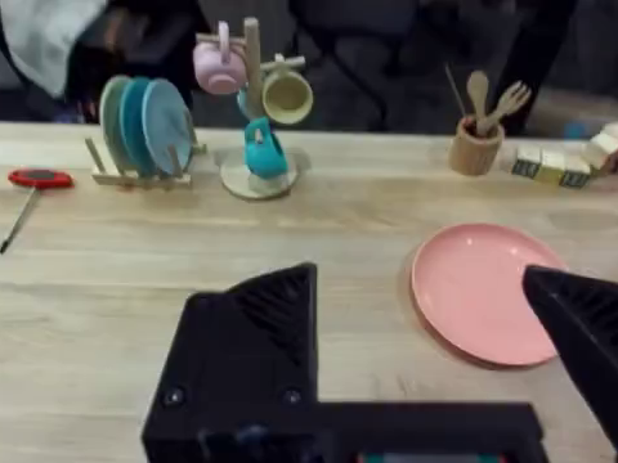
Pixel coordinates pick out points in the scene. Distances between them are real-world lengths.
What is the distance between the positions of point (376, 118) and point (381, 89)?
23.2cm

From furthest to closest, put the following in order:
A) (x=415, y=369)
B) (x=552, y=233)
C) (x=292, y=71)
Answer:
1. (x=552, y=233)
2. (x=292, y=71)
3. (x=415, y=369)

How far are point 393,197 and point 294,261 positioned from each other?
0.162 metres

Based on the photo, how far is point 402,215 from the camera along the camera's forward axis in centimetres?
58.5

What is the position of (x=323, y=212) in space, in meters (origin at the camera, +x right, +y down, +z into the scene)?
(0.019, -0.023, 0.586)

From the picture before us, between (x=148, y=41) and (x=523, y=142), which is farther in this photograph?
(x=148, y=41)

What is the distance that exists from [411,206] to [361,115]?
1.595 meters

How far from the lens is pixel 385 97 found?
2.195 m

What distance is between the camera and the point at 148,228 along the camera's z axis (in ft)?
1.874

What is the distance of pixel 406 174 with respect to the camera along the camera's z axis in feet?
2.065

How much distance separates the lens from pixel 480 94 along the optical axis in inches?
23.28

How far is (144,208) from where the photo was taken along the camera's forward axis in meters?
0.591

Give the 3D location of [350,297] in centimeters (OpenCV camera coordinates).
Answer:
(4.6, 7.3, 51.1)

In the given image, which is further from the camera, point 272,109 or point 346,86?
point 346,86

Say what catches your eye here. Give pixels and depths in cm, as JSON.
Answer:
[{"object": "red-handled screwdriver", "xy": [41, 179], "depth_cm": 60.4}, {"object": "small wooden stand", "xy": [143, 174], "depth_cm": 59.2}]

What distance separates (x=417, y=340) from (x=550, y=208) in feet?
0.870

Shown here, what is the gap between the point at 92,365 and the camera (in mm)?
464

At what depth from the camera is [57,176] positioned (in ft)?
2.000
